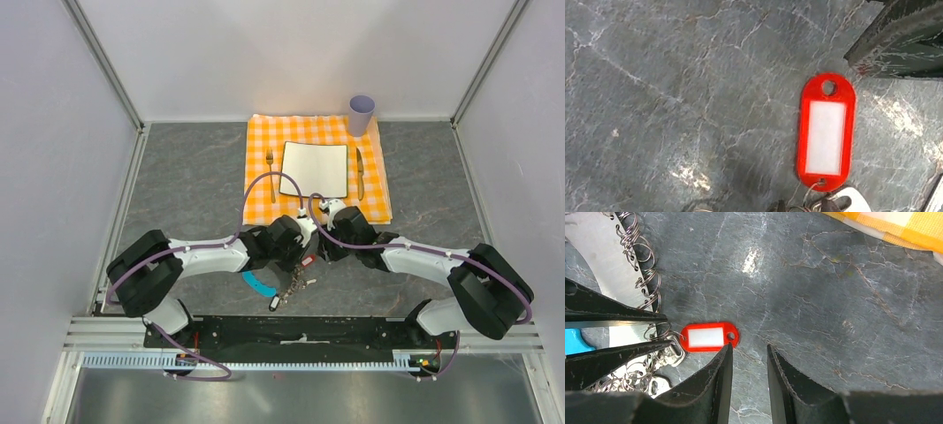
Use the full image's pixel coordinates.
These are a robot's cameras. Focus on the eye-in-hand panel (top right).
(1) So how long's the red key tag @ 826,128 in inches? Answer in JSON.
Solution: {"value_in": 1.9}
(2) Planning a pinch grasp on the red key tag @ 826,128: how wide is it in inches? Answer in JSON.
Solution: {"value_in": 0.9}
